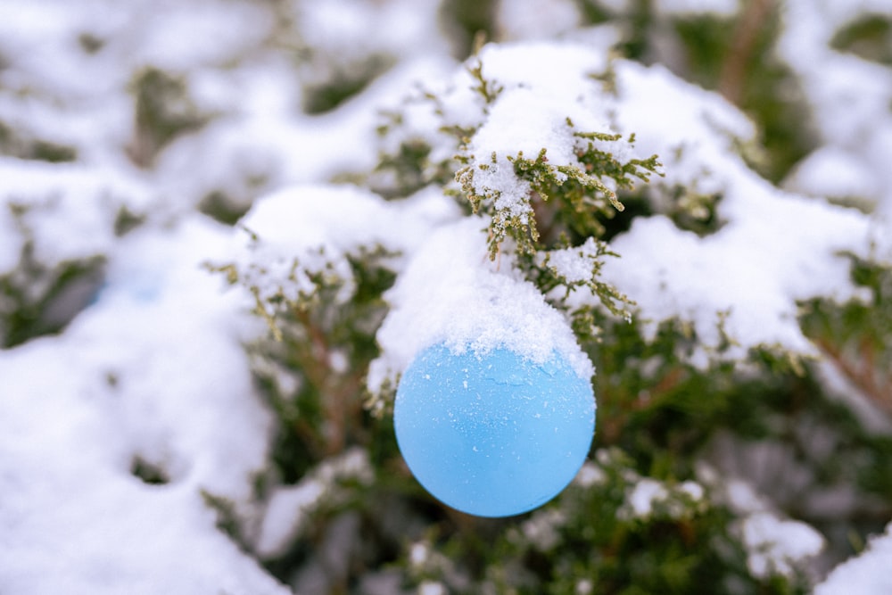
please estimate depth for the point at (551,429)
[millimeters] 250 millimetres
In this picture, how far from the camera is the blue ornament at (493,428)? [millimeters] 248 millimetres
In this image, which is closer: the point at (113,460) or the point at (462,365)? the point at (462,365)
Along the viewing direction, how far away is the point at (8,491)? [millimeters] 335 millimetres
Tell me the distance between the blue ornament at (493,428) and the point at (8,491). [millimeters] 239 millimetres
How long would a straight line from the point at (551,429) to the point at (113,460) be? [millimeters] 238 millimetres
